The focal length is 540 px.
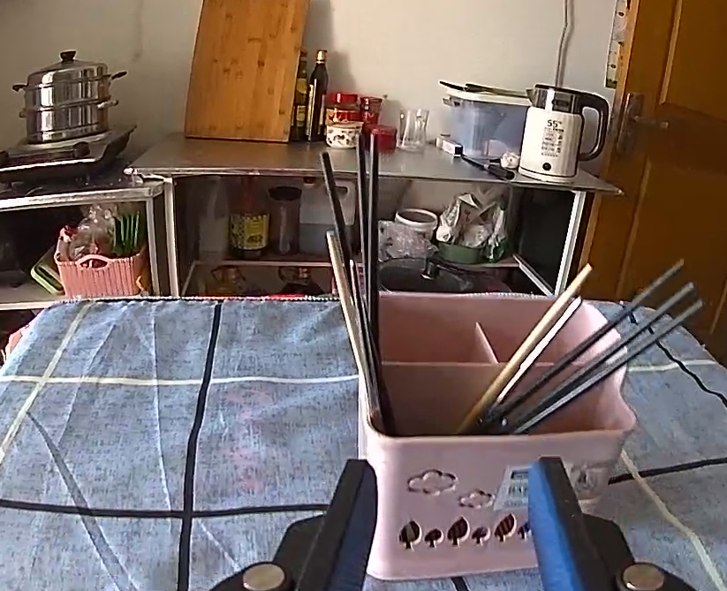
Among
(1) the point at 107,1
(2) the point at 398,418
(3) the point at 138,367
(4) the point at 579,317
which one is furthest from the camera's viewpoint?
(1) the point at 107,1

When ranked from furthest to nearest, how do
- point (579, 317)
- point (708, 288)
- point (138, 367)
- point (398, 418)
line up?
point (708, 288)
point (138, 367)
point (579, 317)
point (398, 418)

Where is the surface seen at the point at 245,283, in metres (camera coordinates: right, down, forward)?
(-0.357, -0.039, 1.613)

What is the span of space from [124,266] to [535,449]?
1.124 meters

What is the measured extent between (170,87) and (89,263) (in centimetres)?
60.8

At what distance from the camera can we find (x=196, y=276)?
1515mm

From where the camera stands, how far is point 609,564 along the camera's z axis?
0.074 metres

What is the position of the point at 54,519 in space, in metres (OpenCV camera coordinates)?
(-0.212, 0.141, 0.297)

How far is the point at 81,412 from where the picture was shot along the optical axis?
1.313 feet

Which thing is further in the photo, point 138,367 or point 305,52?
point 305,52

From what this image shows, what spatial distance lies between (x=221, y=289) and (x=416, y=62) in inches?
34.68

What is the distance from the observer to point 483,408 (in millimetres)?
281

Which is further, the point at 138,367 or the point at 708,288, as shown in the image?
the point at 708,288

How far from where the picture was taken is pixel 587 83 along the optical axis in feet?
5.289

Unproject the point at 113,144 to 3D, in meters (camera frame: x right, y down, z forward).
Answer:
(-0.617, -0.369, 1.193)

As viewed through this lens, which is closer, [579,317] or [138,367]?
[579,317]

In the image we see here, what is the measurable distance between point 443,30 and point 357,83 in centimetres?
30.6

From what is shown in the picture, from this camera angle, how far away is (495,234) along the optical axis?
161.2 centimetres

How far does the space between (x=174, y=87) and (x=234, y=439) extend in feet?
4.485

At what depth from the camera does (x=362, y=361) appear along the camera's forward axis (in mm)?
261

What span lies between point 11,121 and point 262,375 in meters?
1.461

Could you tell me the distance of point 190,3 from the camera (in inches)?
53.46

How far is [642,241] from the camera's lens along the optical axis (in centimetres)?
148.4
